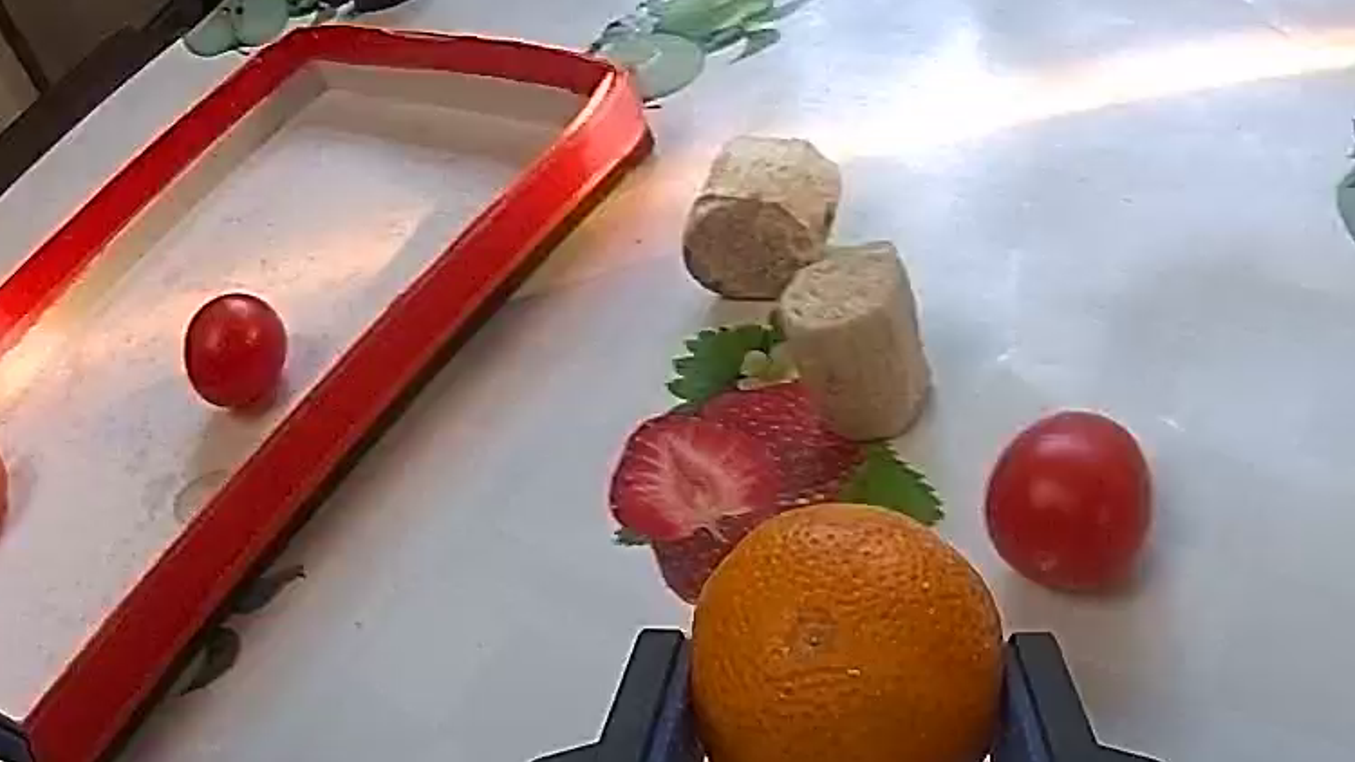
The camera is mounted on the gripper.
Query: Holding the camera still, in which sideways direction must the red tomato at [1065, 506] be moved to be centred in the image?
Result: left
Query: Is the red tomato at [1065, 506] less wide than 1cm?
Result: no
